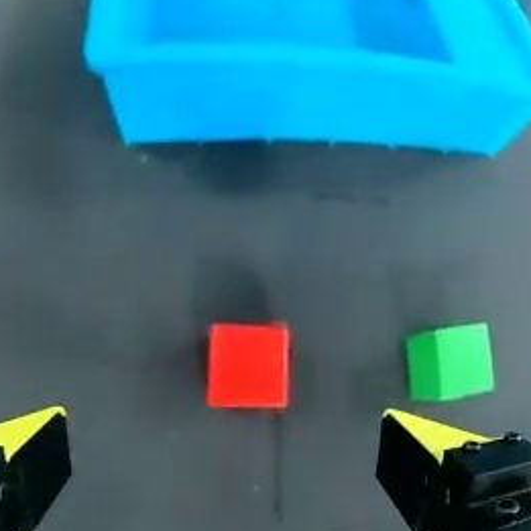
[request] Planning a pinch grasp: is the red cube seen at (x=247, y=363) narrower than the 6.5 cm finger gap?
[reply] yep
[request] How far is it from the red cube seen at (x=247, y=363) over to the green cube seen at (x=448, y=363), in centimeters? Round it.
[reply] 9 cm
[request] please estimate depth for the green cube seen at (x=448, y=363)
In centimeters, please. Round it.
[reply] 16 cm
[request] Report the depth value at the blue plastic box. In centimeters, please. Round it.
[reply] 18 cm
